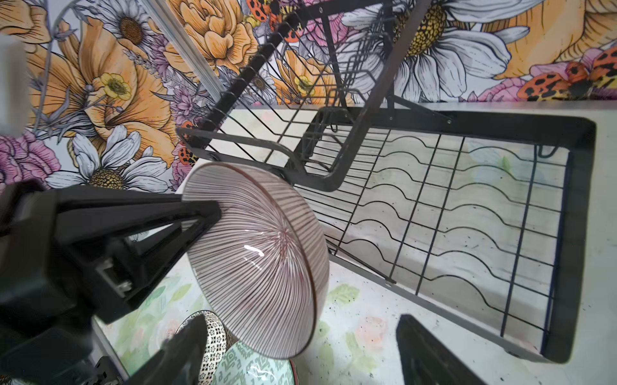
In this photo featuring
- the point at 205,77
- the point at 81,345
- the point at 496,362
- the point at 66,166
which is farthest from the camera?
the point at 205,77

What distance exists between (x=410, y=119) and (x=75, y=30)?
0.745 meters

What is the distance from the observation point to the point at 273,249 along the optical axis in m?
0.170

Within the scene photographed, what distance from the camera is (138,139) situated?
0.622m

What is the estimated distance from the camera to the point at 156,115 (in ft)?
2.127

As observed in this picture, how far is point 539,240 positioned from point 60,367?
0.456m

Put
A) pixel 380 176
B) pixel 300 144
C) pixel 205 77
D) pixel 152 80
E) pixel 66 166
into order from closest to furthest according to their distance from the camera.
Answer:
1. pixel 380 176
2. pixel 300 144
3. pixel 66 166
4. pixel 152 80
5. pixel 205 77

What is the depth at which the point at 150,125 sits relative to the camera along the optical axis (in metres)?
0.640

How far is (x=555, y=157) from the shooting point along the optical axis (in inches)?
11.99

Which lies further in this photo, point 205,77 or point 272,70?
point 205,77

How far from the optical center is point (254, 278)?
16.8 cm

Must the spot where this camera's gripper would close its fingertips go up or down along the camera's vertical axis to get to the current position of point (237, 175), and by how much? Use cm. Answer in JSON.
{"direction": "up", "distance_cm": 6.6}

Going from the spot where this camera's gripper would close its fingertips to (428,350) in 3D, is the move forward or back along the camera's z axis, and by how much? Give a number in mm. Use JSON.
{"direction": "back", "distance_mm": 24}

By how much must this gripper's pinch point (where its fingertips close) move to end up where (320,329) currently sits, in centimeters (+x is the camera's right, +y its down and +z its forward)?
(3.0, 13.5, 24.8)

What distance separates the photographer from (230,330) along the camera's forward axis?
155 millimetres

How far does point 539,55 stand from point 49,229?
595mm

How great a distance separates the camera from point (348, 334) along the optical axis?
0.322 metres

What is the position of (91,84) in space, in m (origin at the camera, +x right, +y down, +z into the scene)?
(-0.511, -0.273, 0.524)

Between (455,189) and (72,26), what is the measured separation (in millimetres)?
835

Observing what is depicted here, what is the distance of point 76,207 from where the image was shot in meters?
0.117

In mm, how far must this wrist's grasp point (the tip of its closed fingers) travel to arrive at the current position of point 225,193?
96

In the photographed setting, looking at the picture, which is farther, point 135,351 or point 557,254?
point 135,351

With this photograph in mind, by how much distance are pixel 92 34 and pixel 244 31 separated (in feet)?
1.138

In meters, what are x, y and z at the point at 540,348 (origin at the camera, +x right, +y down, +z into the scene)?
(0.259, 0.145, 0.233)

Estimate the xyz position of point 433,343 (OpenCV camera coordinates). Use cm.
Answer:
(4.4, 4.4, 7.2)

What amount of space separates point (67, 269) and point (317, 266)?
114 millimetres

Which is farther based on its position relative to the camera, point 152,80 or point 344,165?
point 152,80
